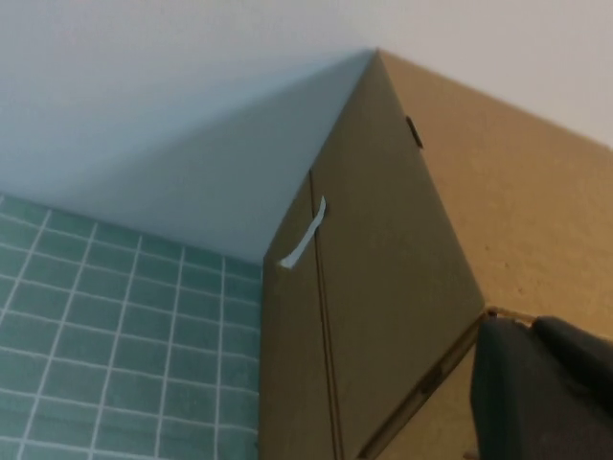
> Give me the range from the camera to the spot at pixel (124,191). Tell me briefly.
The depth is 56.9 cm.
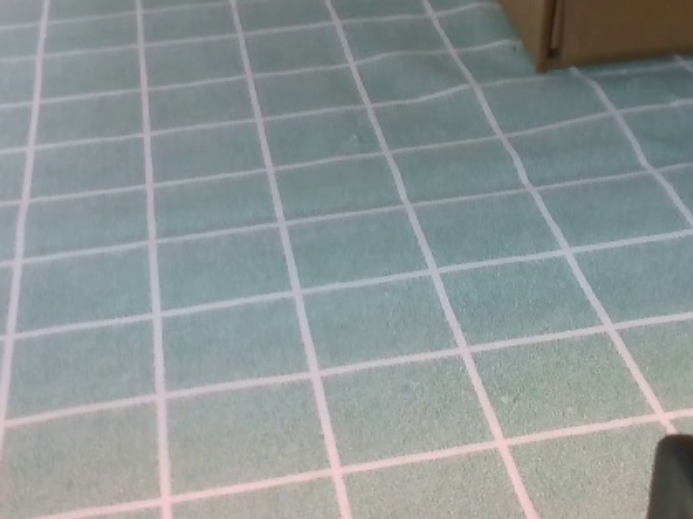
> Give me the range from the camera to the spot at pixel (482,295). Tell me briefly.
The depth is 30.5 cm.
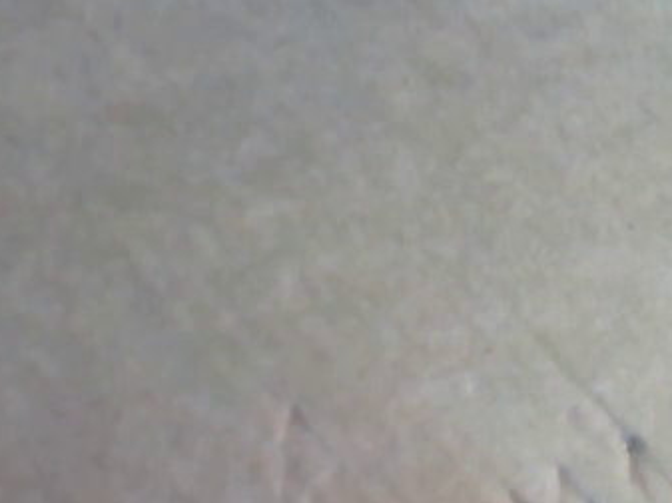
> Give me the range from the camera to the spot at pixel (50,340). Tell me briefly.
The depth is 12.6 cm.
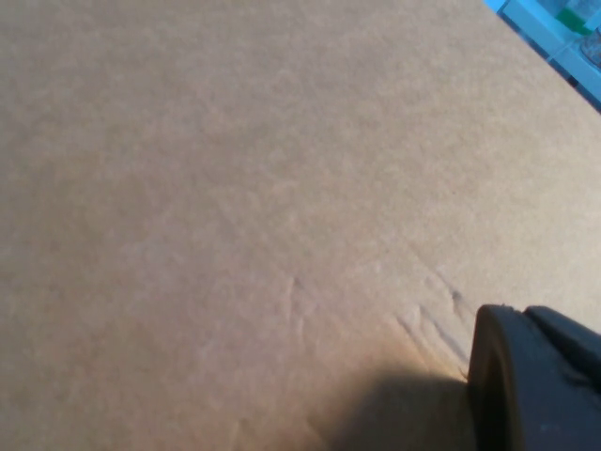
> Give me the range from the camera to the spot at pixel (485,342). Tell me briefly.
The depth is 10.7 cm.
